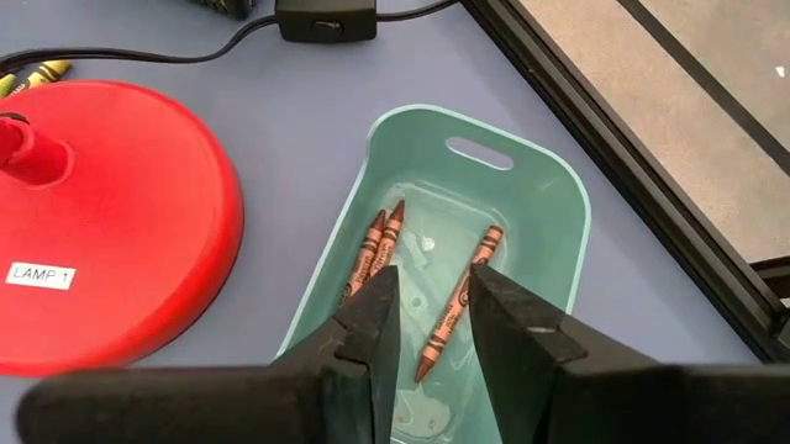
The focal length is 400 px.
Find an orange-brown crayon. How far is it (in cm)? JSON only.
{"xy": [437, 333], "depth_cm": 20.2}
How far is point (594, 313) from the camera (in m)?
0.223
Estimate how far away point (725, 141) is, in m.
1.266
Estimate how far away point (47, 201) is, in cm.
18.4
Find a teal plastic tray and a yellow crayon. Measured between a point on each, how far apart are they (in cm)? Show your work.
Teal plastic tray: at (516, 190), depth ≈ 20.6 cm
Yellow crayon: at (51, 69), depth ≈ 22.6 cm
Difference across the image ≈ 26.8 cm
Depth difference = 22.6 - 20.6 = 2.0 cm
Total distance = √(difference across the image² + depth difference²) = √(26.8² + 2.0²) = 26.9 cm
